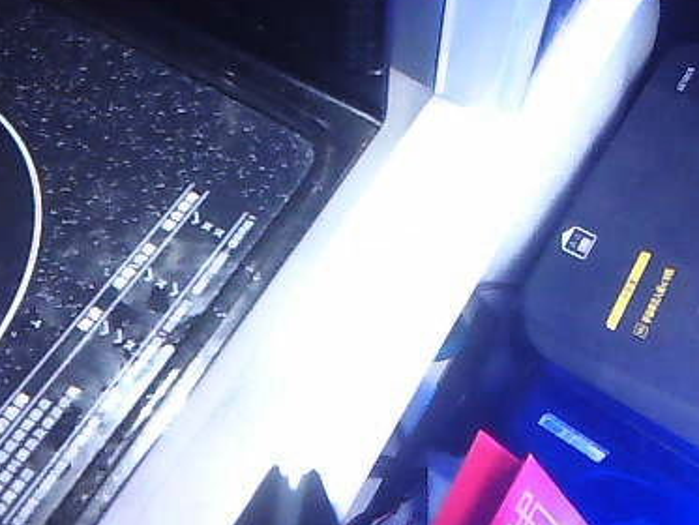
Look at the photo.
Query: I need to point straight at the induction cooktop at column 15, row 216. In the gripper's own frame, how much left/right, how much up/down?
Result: Shift 0.108 m to the left and 0.076 m down.
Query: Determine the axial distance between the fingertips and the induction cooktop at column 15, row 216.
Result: Around 0.163 m to go.
